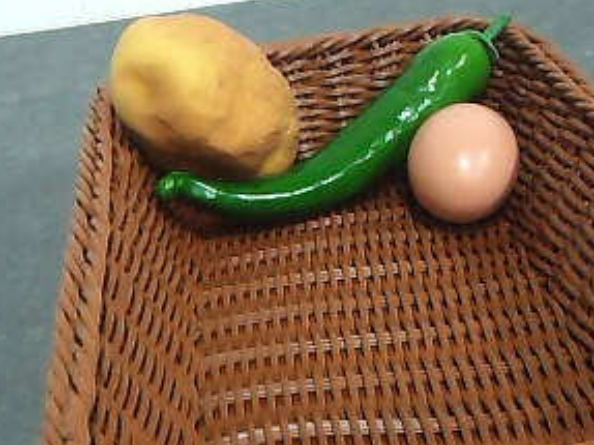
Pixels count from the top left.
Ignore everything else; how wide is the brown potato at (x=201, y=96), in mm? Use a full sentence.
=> The span of the brown potato at (x=201, y=96) from edge to edge is 76 mm.
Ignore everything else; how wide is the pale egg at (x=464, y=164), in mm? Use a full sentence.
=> The span of the pale egg at (x=464, y=164) from edge to edge is 43 mm.
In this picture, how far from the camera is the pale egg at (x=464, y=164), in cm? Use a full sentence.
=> The range from the camera to the pale egg at (x=464, y=164) is 36.0 cm.
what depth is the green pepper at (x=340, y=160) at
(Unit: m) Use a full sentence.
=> Measured from the camera, the green pepper at (x=340, y=160) is 0.392 m away.
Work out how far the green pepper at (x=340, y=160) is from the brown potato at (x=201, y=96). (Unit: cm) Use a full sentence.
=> Measured point to point, the green pepper at (x=340, y=160) and the brown potato at (x=201, y=96) are 7.0 cm apart.
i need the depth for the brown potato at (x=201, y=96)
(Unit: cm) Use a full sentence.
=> From the lens, the brown potato at (x=201, y=96) is about 35.6 cm away.
